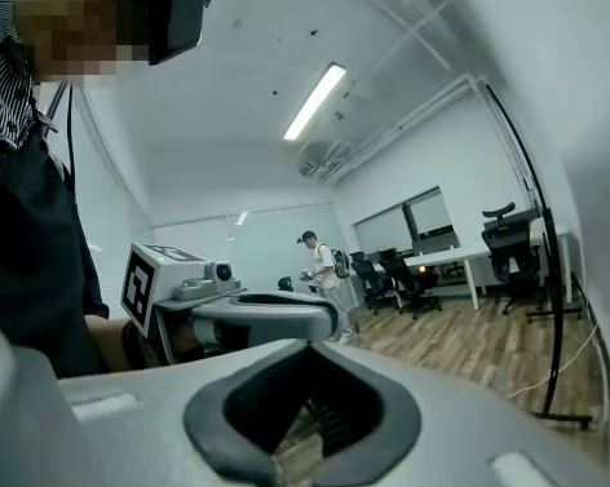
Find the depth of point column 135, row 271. 148 mm
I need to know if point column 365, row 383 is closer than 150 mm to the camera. yes
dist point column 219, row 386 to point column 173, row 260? 142 mm
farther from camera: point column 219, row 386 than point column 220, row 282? no
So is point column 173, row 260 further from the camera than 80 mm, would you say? yes
